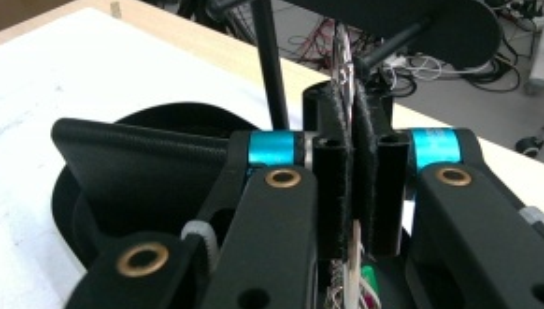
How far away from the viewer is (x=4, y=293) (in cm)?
29.7

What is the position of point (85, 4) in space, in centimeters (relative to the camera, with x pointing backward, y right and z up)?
(-67.8, -30.0, 24.3)

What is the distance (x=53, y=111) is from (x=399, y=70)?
135.5cm

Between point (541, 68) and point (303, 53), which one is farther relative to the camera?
point (303, 53)

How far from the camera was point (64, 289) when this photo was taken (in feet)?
0.95

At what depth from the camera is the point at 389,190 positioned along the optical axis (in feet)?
0.28

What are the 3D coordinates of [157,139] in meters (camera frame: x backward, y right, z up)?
(-0.241, -0.065, 0.009)

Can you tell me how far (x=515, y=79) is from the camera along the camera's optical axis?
4.630 feet

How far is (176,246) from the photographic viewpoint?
0.210 ft

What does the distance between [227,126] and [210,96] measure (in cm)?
8.1

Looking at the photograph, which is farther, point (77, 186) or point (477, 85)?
point (477, 85)

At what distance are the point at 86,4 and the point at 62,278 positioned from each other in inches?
20.63

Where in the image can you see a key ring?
(344, 72)

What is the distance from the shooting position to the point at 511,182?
308 mm

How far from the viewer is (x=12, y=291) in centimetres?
29.7

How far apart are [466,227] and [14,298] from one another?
319mm

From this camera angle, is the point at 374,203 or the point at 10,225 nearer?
the point at 374,203

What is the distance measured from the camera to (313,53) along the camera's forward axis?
1691mm
